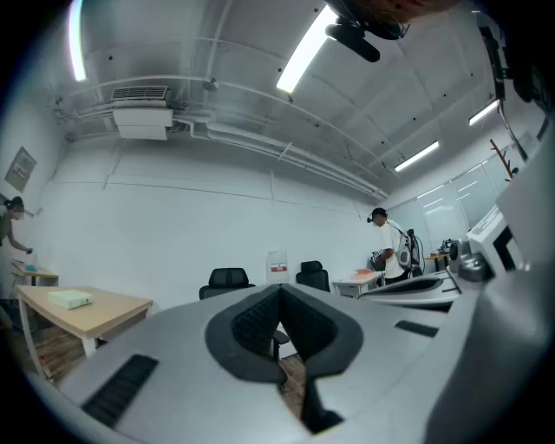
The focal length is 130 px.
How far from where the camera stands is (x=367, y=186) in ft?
9.552

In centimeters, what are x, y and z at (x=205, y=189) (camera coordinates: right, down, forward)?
(-98.4, -43.3, 160.1)

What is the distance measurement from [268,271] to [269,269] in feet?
0.136

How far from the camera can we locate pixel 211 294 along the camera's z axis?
3.164 ft

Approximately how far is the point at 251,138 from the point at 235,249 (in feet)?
4.791

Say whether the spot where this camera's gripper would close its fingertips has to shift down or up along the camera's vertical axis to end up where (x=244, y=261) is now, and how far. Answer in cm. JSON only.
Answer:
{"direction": "down", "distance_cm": 43.5}

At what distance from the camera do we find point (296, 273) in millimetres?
1785

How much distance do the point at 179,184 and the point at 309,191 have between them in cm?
215.8

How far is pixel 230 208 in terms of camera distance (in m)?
1.678

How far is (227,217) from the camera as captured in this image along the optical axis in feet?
5.334

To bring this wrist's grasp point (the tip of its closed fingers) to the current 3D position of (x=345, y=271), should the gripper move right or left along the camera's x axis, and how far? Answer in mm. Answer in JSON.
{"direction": "right", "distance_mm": 1256}

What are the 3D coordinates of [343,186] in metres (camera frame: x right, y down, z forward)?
(1.700, -0.908, 3.147)

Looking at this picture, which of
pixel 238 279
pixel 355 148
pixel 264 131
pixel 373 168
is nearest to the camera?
pixel 238 279

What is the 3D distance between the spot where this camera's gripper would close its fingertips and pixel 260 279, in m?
1.606

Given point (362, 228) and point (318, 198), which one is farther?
point (362, 228)

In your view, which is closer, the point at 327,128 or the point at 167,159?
the point at 167,159

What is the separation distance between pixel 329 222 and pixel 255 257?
1595 mm

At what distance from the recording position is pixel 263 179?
6.795ft

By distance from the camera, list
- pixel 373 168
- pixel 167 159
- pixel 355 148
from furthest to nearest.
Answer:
pixel 373 168, pixel 355 148, pixel 167 159

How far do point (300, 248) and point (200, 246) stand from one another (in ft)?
4.475

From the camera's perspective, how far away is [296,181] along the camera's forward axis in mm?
2397

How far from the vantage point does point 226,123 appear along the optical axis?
1887 millimetres

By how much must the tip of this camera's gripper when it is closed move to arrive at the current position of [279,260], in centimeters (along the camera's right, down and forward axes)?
(0.6, 40.3, 138.8)

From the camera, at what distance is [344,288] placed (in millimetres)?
1829

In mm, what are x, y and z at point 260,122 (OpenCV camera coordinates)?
(-267, -1484, 1681)

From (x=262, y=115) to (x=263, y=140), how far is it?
32.45 inches

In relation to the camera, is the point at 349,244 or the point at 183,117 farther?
the point at 349,244
